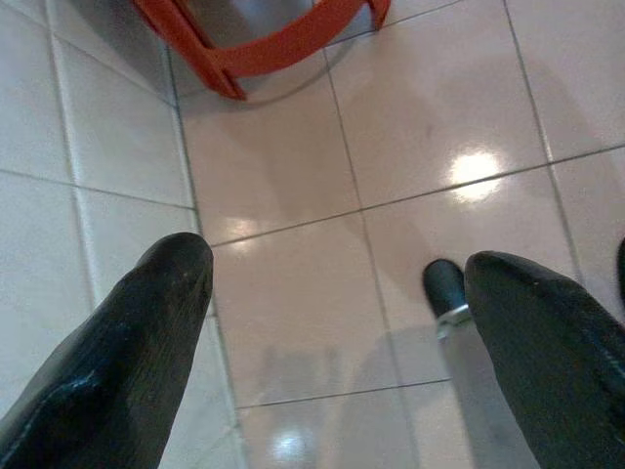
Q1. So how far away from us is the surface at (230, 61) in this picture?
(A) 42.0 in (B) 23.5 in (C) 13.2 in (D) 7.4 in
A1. B

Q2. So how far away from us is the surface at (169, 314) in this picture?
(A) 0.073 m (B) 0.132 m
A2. A

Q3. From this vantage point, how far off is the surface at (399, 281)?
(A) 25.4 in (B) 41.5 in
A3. A

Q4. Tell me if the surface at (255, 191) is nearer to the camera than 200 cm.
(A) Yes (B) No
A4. A

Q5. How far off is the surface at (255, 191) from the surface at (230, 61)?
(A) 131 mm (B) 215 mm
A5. B

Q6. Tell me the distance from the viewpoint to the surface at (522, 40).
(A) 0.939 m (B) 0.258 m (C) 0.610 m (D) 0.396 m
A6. C

